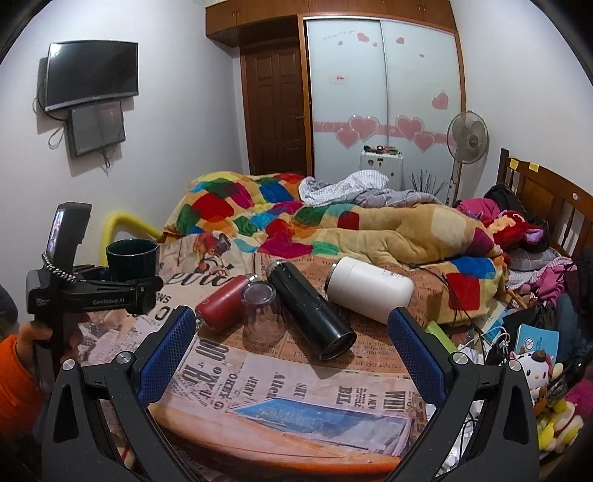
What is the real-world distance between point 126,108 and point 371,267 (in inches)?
67.46

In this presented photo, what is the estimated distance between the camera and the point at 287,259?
0.663 metres

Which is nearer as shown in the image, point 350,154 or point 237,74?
point 350,154

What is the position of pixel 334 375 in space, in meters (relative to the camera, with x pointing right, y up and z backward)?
(0.064, -0.186, -0.286)

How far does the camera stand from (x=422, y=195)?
2.541 feet

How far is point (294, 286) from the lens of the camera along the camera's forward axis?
1.212ft

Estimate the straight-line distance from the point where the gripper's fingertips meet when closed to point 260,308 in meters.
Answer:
0.199

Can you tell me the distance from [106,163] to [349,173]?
2022mm

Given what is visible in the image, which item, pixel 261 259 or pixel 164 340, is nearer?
pixel 164 340

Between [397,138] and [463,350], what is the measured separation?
1934mm

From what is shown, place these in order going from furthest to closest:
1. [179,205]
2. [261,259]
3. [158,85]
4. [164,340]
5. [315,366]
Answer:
1. [158,85]
2. [179,205]
3. [261,259]
4. [315,366]
5. [164,340]

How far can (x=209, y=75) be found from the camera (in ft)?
6.084

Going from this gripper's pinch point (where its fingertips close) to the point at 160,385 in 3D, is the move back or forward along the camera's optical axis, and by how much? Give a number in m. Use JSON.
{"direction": "back", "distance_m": 0.060}

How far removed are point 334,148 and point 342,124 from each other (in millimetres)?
244

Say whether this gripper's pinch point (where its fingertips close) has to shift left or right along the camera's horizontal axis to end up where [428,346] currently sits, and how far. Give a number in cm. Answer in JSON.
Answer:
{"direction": "right", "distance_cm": 5.6}

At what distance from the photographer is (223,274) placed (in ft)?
1.937

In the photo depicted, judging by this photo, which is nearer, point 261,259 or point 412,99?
point 261,259

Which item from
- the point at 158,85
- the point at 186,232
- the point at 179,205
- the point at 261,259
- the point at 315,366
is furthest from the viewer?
the point at 158,85

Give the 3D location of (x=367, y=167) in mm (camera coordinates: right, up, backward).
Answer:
(633, 627, -1707)

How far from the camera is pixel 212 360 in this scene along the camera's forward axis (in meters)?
0.319

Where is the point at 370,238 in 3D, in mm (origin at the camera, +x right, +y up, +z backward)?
(252, 22, -685)

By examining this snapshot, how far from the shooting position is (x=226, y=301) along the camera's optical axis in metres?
0.359

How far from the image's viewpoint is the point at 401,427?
0.198m

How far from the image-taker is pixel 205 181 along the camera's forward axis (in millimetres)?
1026

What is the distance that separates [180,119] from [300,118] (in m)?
1.413

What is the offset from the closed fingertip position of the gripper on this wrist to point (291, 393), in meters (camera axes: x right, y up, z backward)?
(0.002, -0.168, -0.139)

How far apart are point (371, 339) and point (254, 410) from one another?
20.9 cm
